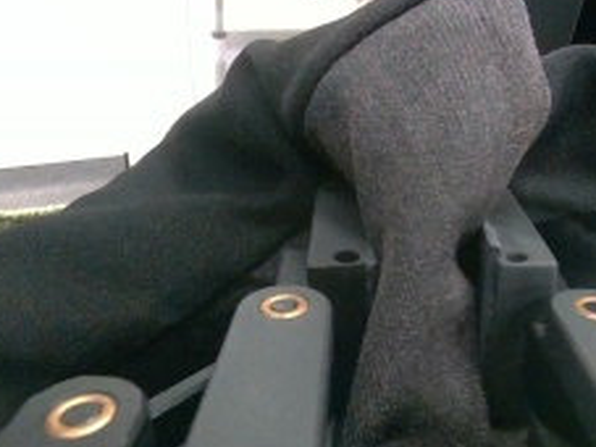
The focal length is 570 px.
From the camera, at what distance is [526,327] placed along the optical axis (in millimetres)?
83

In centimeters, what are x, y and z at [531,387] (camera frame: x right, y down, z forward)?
(3.5, 2.5, 8.2)

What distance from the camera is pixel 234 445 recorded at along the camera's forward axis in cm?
5.6

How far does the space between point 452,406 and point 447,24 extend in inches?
2.38

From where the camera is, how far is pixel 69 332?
0.423 feet

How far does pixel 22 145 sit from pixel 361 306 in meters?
1.746

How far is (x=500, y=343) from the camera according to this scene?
85 millimetres

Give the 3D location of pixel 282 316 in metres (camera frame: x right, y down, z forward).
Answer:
(-0.002, 0.012, 0.076)

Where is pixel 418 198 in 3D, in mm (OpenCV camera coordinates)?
(20, -4, 90)

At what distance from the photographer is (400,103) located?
9.3cm

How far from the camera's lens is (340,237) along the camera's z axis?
9.5cm

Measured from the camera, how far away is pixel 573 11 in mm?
1634

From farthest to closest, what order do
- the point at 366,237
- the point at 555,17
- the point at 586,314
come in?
the point at 555,17
the point at 366,237
the point at 586,314

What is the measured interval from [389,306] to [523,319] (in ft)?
0.068

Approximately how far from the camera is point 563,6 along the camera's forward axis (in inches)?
65.88

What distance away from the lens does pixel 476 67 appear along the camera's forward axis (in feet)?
0.297

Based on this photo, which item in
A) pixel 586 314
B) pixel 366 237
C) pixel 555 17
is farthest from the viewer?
pixel 555 17

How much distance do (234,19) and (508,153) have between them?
1.840m

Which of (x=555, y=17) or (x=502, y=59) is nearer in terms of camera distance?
(x=502, y=59)

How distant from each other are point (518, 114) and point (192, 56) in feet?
5.796

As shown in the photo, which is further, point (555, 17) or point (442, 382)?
point (555, 17)

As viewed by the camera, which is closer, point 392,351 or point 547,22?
point 392,351
